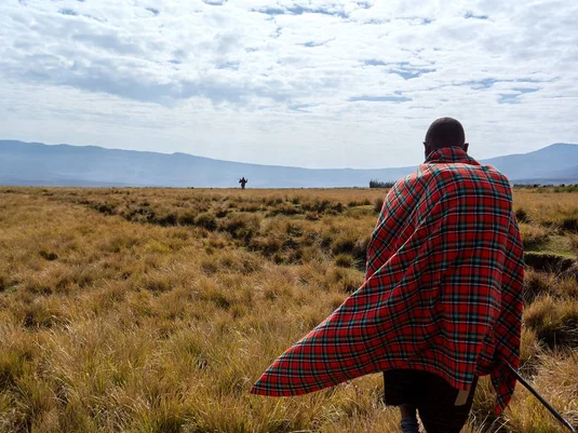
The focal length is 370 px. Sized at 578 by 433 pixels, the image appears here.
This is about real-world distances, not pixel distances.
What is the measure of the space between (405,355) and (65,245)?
11686 mm

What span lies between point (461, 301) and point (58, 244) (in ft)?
40.7

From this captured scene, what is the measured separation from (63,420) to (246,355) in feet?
5.87

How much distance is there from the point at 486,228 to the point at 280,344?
10.1 ft

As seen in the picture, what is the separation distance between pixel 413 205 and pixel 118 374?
3381mm

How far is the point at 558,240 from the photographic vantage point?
26.8 feet

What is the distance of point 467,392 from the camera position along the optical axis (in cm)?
215

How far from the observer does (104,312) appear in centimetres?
591

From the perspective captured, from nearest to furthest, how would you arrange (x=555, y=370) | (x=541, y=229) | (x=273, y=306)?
(x=555, y=370) → (x=273, y=306) → (x=541, y=229)

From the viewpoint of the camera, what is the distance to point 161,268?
869cm

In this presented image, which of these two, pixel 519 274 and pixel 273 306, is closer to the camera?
pixel 519 274

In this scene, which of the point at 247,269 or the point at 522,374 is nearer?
the point at 522,374

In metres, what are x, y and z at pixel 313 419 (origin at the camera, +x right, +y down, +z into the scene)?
(0.22, 1.83, 3.32)

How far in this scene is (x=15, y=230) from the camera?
13920 mm

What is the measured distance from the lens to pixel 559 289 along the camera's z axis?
233 inches

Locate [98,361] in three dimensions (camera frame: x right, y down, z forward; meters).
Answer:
(-2.07, 1.57, 3.99)

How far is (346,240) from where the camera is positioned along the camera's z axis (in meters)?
10.3

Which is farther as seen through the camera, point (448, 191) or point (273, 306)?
point (273, 306)

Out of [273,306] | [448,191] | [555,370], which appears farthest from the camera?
[273,306]

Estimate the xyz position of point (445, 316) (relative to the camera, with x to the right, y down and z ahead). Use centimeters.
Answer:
(91, 58, 214)

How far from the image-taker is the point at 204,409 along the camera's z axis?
3.25 metres

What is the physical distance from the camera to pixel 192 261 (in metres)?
9.32

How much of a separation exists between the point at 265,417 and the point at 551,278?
18.2 ft
